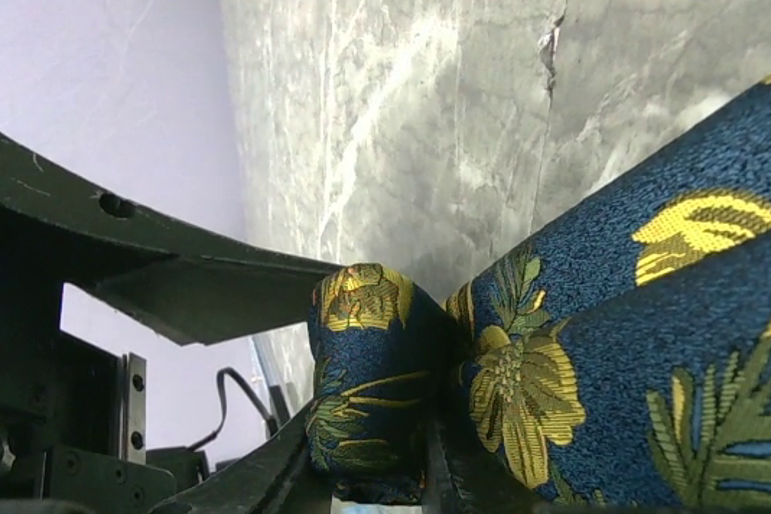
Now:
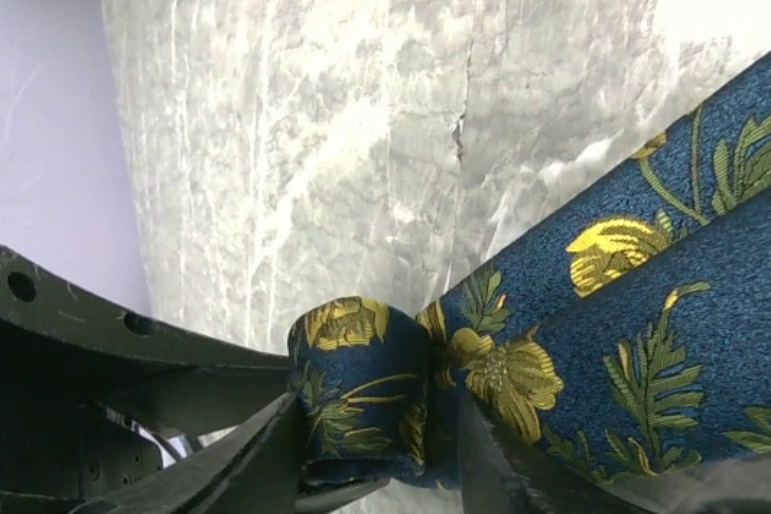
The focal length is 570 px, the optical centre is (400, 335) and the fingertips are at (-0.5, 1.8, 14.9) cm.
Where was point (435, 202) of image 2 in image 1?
[511, 160]
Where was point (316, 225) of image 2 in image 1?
[378, 182]
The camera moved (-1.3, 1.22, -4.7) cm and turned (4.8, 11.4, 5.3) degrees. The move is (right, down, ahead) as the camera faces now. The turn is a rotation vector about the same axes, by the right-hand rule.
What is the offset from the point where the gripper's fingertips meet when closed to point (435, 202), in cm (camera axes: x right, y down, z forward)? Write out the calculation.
Same point in image 1: (511, 160)
Lens distortion: small
Without the rotation = (511, 160) rotated by (-4.8, -11.4, -5.3) degrees = (381, 209)
Parallax in x = 381 − 435 = -54 px
Pixels from centre = 381 − 400 = -19 px
Depth = (focal length × move right − pixels from centre × move ahead) / parallax = (570 × (-1.3) − (-19) × (-4.7)) / (-54) = (-741 − 89.3) / (-54) = -830.3 / (-54) = 15.4 cm
Right of the camera = (x − centre x) × depth / focal length = (435 − 400) × 15.4 / 570 = 0.9 cm
Down from the camera = (y − centre y) × depth / focal length = (202 − 335) × 15.4 / 570 = -3.6 cm
From the fingertips = (right, down, depth) − fingertips = (0.9, -3.6, 15.4) − (-0.5, 1.8, 14.9) = (1.4, -5.4, 0.5) cm
Between the fingers? no
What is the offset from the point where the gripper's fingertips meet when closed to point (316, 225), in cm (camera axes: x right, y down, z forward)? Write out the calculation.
Same point in image 1: (378, 182)
Lens distortion: small
Without the rotation = (378, 182) rotated by (-4.8, -11.4, -5.3) degrees = (251, 236)
Parallax in x = 251 − 316 = -65 px
Pixels from centre = 251 − 400 = -149 px
Depth = (focal length × move right − pixels from centre × move ahead) / parallax = (570 × (-1.3) − (-149) × (-4.7)) / (-65) = (-741 − 700.3) / (-65) = -1441.3 / (-65) = 22.2 cm
Right of the camera = (x − centre x) × depth / focal length = (316 − 400) × 22.2 / 570 = -3.3 cm
Down from the camera = (y − centre y) × depth / focal length = (225 − 335) × 22.2 / 570 = -4.3 cm
From the fingertips = (right, down, depth) − fingertips = (-3.3, -4.3, 22.2) − (-0.5, 1.8, 14.9) = (-2.8, -6.1, 7.3) cm
Between the fingers? no
